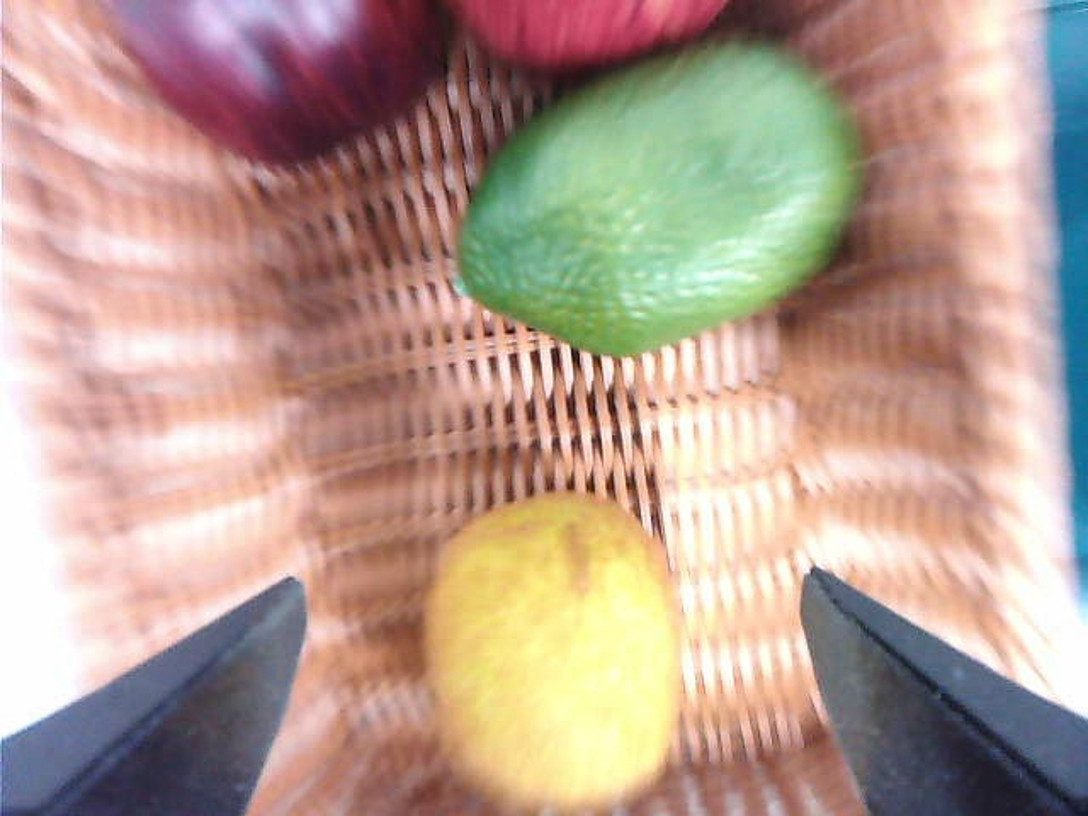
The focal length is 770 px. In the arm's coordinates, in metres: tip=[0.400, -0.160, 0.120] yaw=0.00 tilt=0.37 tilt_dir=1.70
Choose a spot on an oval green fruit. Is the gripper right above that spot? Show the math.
Oval green fruit: pixel (662, 199)
Spot straight below the gripper: (570, 557)
Offset right in the picture ~ 0.018 m
Offset up in the picture ~ 0.068 m
Picture right, in the arm's axes = (cos(yaw), sin(yaw)) = (cos(0.00), sin(0.00)) = (1.000, 0.000)
Picture up, in the arm's axes = (-sin(yaw), cos(yaw)) = (0.000, 1.000)
Move = offset right * picture right + offset up * picture up = 0.018 * (1.000, 0.000) + 0.068 * (0.000, 1.000) = (0.018, 0.068) m
Goal = tip + move = (0.400, -0.160) + (0.018, 0.068) = (0.418, -0.092) m
Distance to move = sqrt(0.018**2 + 0.068**2) = 0.070 m
Lined up (within 0.02 m)? 0.070 >= 0.02, so no
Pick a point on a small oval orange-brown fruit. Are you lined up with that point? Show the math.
Small oval orange-brown fruit: pixel (553, 646)
Spot straight below the gripper: (570, 557)
Offset right in the picture ~ -0.004 m
Offset up in the picture ~ -0.018 m
Picture right, in the arm's axes = (cos(yaw), sin(yaw)) = (cos(0.00), sin(0.00)) = (1.000, 0.000)
Picture up, in the arm's axes = (-sin(yaw), cos(yaw)) = (0.000, 1.000)
Move = offset right * picture right + offset up * picture up = -0.004 * (1.000, 0.000) + (-0.018) * (0.000, 1.000) = (-0.004, -0.018) m
Goal = tip + move = (0.400, -0.160) + (-0.004, -0.018) = (0.396, -0.178) m
Distance to move = sqrt((-0.004)**2 + (-0.018)**2) = 0.018 m
Lined up (within 0.02 m)? 0.018 < 0.02, so yes
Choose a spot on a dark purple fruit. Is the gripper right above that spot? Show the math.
Dark purple fruit: pixel (274, 70)
Spot straight below the gripper: (570, 557)
Offset right in the picture ~ -0.056 m
Offset up in the picture ~ 0.095 m
Picture right, in the arm's axes = (cos(yaw), sin(yaw)) = (cos(0.00), sin(0.00)) = (1.000, 0.000)
Picture up, in the arm's axes = (-sin(yaw), cos(yaw)) = (0.000, 1.000)
Move = offset right * picture right + offset up * picture up = -0.056 * (1.000, 0.000) + 0.095 * (0.000, 1.000) = (-0.056, 0.095) m
Goal = tip + move = (0.400, -0.160) + (-0.056, 0.095) = (0.344, -0.065) m
Distance to move = sqrt((-0.056)**2 + 0.095**2) = 0.110 m
Lined up (within 0.02 m)? 0.110 >= 0.02, so no
